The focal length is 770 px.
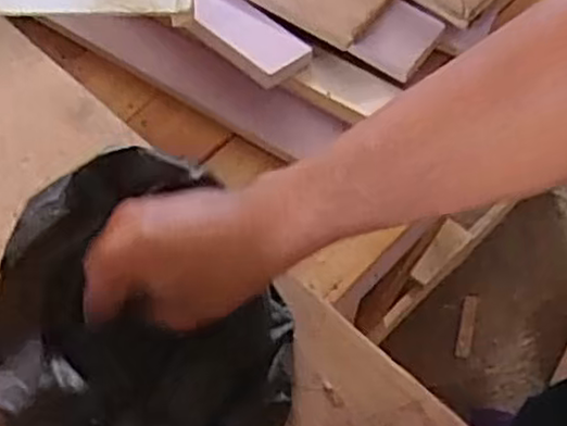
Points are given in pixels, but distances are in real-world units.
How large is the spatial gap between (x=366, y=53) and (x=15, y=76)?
32.7cm

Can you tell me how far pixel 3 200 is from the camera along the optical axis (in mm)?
554

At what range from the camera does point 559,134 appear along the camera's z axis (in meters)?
0.41

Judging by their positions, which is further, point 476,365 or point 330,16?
point 476,365

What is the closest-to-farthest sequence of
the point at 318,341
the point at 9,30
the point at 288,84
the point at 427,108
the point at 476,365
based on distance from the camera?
the point at 427,108 < the point at 318,341 < the point at 9,30 < the point at 288,84 < the point at 476,365

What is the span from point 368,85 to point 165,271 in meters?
0.38

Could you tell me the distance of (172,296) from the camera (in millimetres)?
433

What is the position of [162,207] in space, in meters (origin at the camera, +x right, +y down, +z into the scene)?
(-0.069, -0.003, 0.441)

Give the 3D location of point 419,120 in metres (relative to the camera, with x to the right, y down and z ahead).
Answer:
(0.074, -0.050, 0.422)

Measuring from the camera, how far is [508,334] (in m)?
1.22

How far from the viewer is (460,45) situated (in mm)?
772

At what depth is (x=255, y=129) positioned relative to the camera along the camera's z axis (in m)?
0.74

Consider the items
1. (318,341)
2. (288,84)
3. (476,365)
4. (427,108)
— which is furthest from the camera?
(476,365)

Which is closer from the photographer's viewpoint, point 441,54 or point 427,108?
point 427,108

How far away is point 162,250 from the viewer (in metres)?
0.42

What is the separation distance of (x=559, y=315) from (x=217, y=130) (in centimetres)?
72.9

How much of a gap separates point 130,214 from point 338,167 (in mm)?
120

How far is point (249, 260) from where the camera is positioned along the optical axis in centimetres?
42.9

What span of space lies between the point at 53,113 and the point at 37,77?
36 mm

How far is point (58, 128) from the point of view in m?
0.58

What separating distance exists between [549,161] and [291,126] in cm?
35.0

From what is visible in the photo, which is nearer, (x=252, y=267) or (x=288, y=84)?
(x=252, y=267)

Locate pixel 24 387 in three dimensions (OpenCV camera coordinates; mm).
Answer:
(-134, 90, 395)
